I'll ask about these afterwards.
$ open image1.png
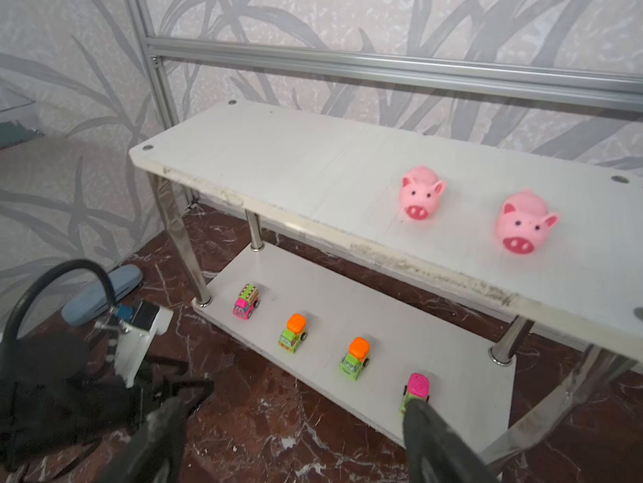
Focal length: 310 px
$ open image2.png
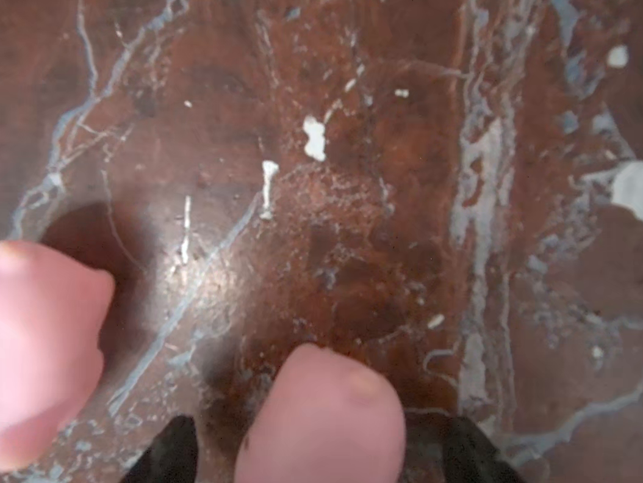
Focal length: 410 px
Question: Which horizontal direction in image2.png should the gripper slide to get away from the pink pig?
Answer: Right

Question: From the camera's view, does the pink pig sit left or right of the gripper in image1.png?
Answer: Right

